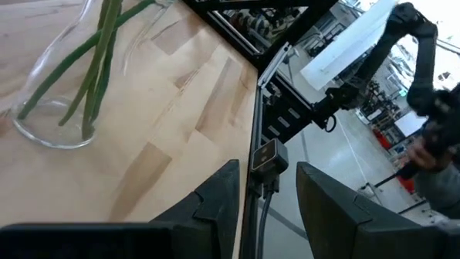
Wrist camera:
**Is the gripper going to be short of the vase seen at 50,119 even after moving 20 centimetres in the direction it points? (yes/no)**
No

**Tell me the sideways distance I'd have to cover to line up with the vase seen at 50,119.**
0.157 metres left

